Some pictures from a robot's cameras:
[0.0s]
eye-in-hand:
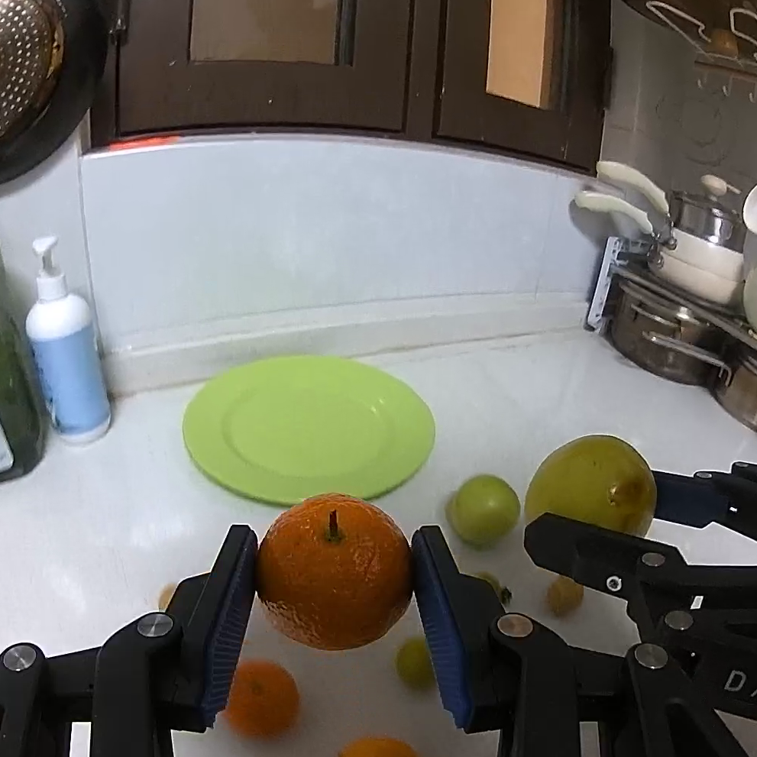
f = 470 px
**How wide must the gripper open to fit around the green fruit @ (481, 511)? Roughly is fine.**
It measures about 5 cm.

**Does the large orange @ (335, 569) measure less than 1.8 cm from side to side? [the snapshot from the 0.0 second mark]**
no

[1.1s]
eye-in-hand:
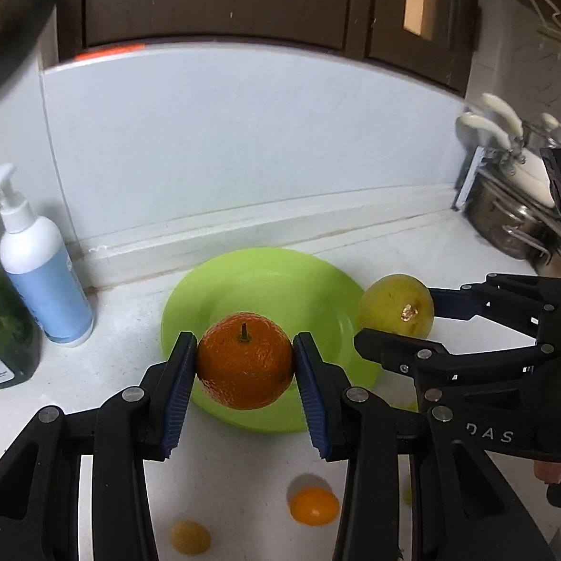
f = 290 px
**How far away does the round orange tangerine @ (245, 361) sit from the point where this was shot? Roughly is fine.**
Estimated at 10 cm.

